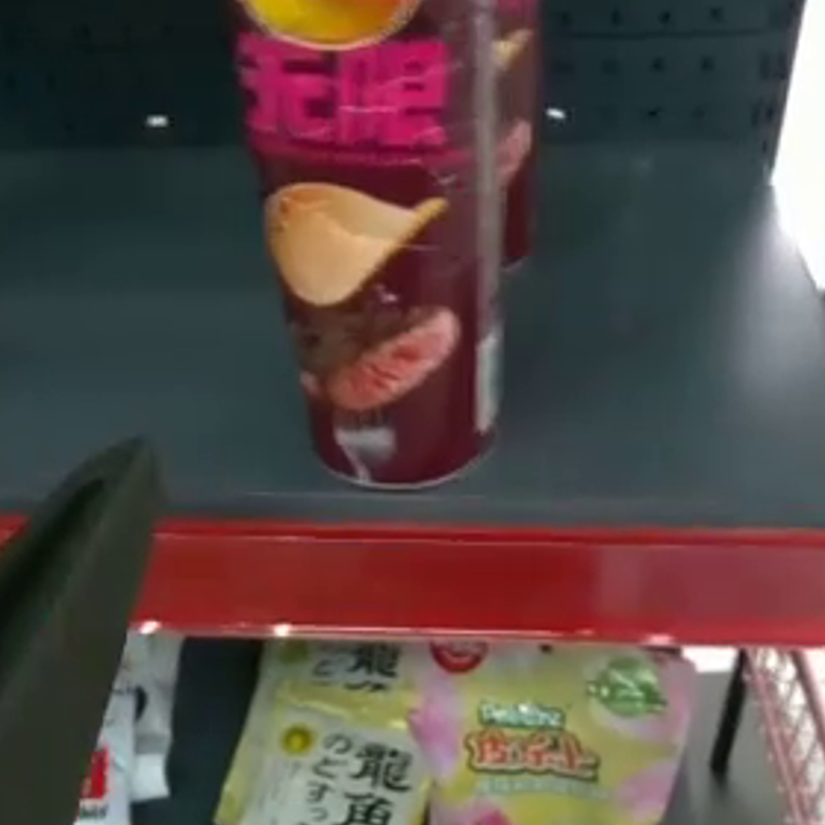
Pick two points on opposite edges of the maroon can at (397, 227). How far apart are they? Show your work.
True span: about 6.4 cm
Opposite edges: (267, 233), (500, 223)
Span in pixels = sqrt((500 - 267)^2 + (233 - 223)^2) = 233 px
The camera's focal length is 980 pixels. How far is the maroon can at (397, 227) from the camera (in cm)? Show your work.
Distance = focal length * true span / span in pixels = 980 * 6.4 / 233 = 26.9 cm
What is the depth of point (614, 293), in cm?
40.4
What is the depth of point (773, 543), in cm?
30.4
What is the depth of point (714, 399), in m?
0.347
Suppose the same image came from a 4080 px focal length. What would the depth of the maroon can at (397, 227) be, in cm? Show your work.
Distance = focal length * true span / span in pixels = 4080 * 6.4 / 233 = 112.1 cm
